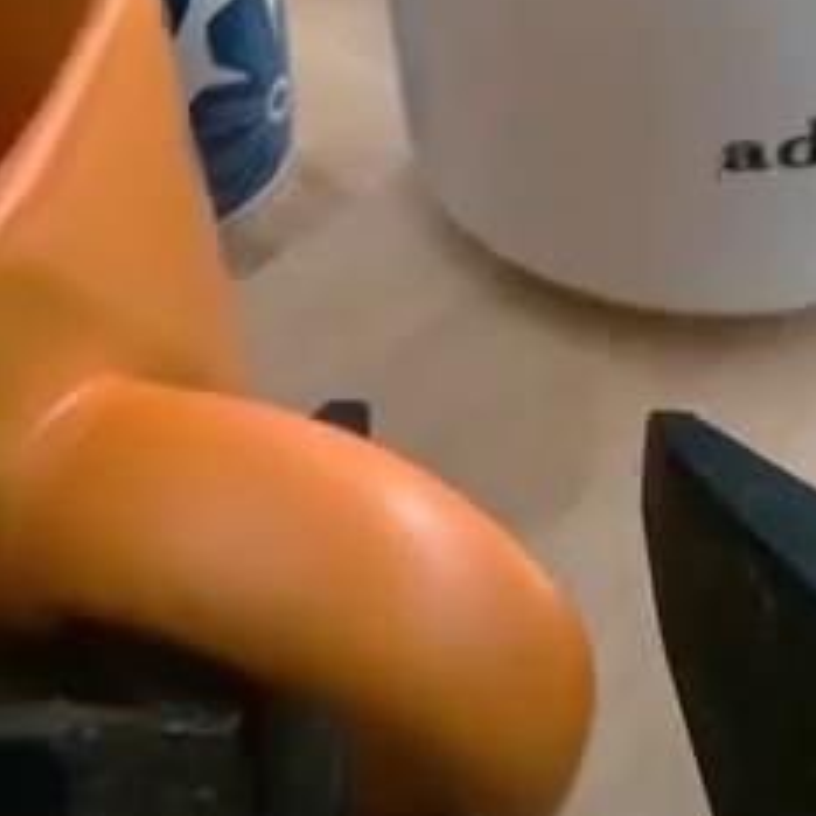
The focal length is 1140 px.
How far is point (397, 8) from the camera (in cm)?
16.9
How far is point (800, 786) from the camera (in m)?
0.073
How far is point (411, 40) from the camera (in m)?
0.167
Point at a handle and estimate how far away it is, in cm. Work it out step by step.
Position in the image: (313, 600)
Edge pixels: (38, 433), (570, 791)
Size in pixels = √((570 - 38)² + (791 - 433)²) = 641 px
Real size ≈ 3.5 cm
Depth = focal length × real size / size in pixels = 1140 × 3.5 / 641 = 6.2 cm
